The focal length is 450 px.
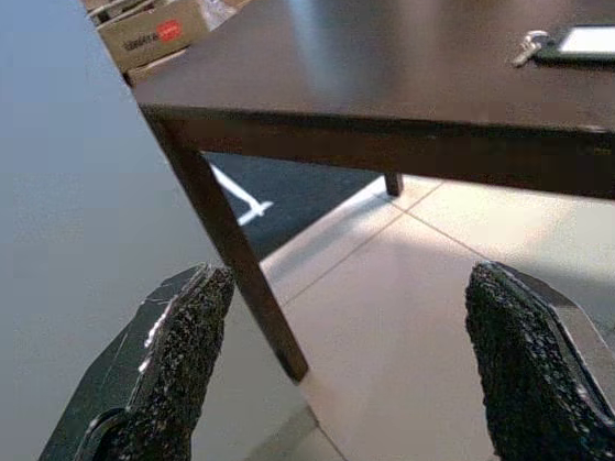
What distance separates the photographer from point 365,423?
2.834ft

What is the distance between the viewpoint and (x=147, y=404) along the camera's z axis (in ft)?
0.223

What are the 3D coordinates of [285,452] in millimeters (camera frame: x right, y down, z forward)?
(-43, 430, 866)

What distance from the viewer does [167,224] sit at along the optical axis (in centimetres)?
52.4

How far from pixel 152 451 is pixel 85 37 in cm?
43.5

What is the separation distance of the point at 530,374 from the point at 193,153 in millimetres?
596

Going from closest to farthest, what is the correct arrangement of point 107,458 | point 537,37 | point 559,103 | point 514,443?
point 107,458, point 514,443, point 559,103, point 537,37

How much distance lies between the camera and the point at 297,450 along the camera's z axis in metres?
0.862

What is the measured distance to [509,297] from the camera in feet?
0.296

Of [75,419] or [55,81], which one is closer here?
[75,419]

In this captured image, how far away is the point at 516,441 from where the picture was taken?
0.271 ft

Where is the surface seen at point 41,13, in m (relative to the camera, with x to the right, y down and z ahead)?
(-0.230, -0.187, 0.375)

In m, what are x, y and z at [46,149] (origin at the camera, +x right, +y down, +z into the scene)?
(-0.249, -0.078, 0.416)

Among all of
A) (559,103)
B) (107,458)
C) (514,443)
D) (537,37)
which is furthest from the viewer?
(537,37)

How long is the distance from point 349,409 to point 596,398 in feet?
2.915

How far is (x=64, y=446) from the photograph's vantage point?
2.51 inches

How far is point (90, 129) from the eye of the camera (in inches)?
17.16

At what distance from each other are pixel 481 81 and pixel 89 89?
36.1 centimetres

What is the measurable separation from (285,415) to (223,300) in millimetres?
799

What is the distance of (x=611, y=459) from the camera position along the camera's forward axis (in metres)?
0.062

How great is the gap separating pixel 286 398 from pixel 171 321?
79.2 cm

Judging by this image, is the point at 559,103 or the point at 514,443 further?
the point at 559,103

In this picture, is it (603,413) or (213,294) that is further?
(213,294)
